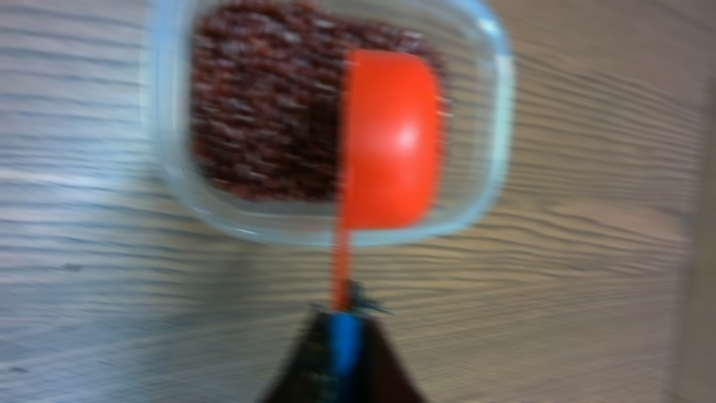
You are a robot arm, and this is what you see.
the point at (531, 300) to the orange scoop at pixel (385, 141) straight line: 10.9 in
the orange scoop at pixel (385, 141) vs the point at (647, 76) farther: The point at (647, 76)
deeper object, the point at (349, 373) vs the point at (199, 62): The point at (199, 62)
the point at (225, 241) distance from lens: 7.9 in
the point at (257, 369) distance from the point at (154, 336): 2.4 in
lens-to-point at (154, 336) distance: 7.5 in
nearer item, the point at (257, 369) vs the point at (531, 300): The point at (257, 369)
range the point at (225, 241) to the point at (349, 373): 5.9 in
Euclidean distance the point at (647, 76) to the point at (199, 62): 16.1 in
